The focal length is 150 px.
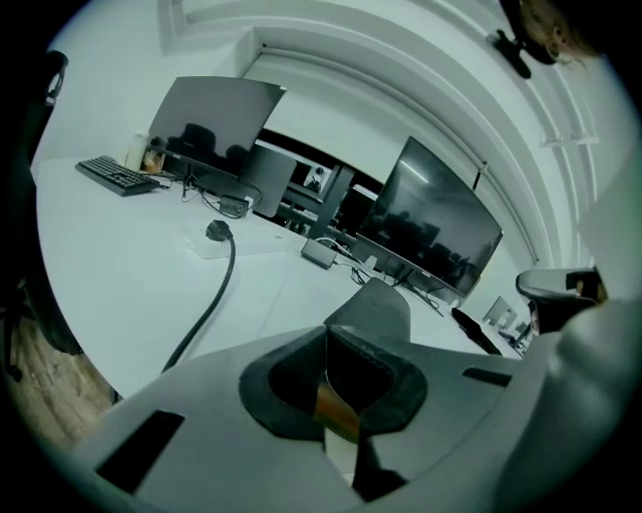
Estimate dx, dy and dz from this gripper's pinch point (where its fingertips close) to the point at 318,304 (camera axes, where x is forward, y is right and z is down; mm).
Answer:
(135, -18, 30)

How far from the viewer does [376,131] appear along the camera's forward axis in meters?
0.677

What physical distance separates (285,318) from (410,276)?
1.858 feet

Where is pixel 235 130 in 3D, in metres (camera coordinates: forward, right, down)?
(0.357, -0.282, -0.393)

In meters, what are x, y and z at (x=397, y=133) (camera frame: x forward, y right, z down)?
(0.675, 0.417, -0.690)

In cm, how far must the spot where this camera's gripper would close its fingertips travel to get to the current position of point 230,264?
14.2

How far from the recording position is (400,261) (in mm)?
473

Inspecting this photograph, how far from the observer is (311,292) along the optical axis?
10.60 inches

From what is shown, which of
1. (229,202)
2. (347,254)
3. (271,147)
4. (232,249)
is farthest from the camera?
(271,147)

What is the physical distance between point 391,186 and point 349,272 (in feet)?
0.931

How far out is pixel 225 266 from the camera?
0.211 metres

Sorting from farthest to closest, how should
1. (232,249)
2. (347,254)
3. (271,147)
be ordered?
1. (271,147)
2. (347,254)
3. (232,249)

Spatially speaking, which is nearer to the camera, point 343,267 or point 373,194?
point 343,267

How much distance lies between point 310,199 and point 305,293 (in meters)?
0.699

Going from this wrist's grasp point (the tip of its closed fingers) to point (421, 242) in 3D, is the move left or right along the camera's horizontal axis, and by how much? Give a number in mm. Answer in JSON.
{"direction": "right", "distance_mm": 313}

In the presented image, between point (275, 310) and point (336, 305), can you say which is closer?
point (275, 310)

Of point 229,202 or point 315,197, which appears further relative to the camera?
point 315,197

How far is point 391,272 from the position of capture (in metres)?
0.615

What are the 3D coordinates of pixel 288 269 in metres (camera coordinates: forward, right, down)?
(0.307, -0.074, 0.030)

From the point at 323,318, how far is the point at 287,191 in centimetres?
79.9

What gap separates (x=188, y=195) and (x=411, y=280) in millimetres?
938

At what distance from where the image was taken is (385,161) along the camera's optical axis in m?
0.729

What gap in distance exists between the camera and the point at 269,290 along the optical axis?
0.717 feet

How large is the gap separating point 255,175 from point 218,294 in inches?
19.83

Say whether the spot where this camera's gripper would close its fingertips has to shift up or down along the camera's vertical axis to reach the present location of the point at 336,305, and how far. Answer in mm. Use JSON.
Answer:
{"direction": "down", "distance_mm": 39}

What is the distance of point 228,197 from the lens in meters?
0.392

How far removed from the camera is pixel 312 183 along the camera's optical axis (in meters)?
0.838
